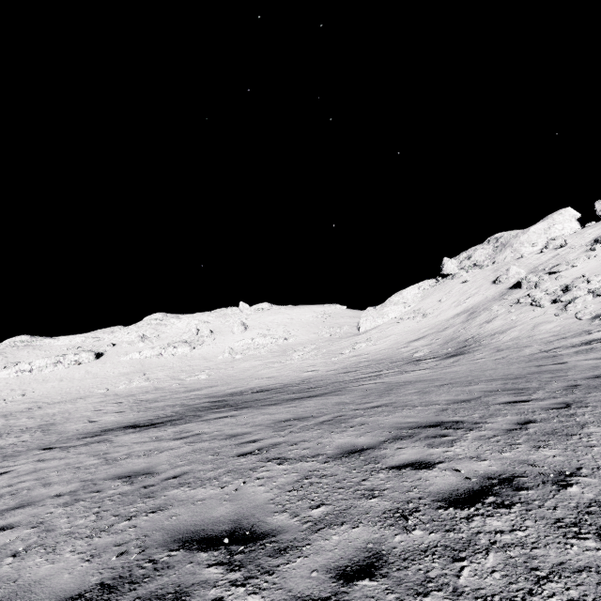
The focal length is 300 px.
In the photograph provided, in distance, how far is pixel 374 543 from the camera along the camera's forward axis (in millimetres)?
2391

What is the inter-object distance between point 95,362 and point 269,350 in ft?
94.6

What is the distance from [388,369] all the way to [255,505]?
20.6 meters

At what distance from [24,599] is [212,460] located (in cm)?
344

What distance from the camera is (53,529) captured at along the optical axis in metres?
3.81

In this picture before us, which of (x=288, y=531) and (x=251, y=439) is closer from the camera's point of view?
(x=288, y=531)

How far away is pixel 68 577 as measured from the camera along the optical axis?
264 centimetres

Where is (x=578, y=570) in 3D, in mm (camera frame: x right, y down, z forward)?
(1667, 1616, 1799)

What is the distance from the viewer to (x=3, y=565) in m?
3.08

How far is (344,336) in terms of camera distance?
46.7 metres

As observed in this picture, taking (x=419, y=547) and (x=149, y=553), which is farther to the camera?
(x=149, y=553)

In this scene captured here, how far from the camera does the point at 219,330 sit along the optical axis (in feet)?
197

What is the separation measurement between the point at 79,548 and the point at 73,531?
629 mm

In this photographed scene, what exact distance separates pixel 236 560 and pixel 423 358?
23.9 metres

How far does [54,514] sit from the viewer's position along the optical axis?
4.39 metres

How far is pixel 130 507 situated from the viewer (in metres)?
4.06

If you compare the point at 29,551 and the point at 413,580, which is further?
the point at 29,551

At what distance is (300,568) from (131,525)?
7.87ft

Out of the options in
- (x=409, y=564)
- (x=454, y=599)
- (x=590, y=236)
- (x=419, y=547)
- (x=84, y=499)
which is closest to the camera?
(x=454, y=599)

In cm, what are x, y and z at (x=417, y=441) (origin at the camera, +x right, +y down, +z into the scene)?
(184, 222, 473)

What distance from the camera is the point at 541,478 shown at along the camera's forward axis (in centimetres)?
296

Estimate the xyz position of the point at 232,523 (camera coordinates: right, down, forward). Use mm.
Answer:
(-709, 2322, 3129)

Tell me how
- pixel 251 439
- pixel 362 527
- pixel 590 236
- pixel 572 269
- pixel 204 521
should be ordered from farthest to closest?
pixel 590 236, pixel 572 269, pixel 251 439, pixel 204 521, pixel 362 527
